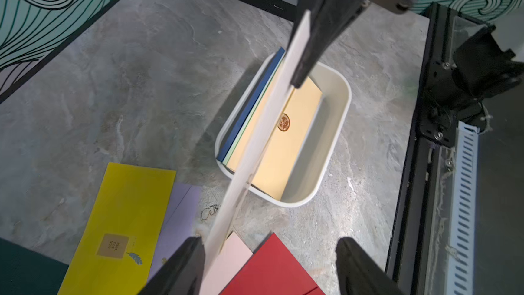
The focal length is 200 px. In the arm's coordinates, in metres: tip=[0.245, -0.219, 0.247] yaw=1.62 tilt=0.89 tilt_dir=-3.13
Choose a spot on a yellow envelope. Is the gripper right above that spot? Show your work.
Yellow envelope: pixel (108, 272)
Where the gripper would land: (261, 233)
Error right in the picture: about -0.213 m
Error up in the picture: about -0.046 m
Picture right, in the arm's axes = (cos(yaw), sin(yaw)) = (cos(1.62), sin(1.62)) = (-0.049, 0.999)
Picture up, in the arm's axes = (-sin(yaw), cos(yaw)) = (-0.999, -0.049)
Move = error right * picture right + error up * picture up = -0.213 * (-0.049, 0.999) + (-0.046) * (-0.999, -0.049) = (0.056, -0.211) m
New position = tip + move = (0.245, -0.219) + (0.056, -0.211) = (0.301, -0.430) m
Distance to move = sqrt(0.056^2 + (-0.211)^2) = 0.218 m
Lined up (within 0.02 m)? 0.218 >= 0.02, so no
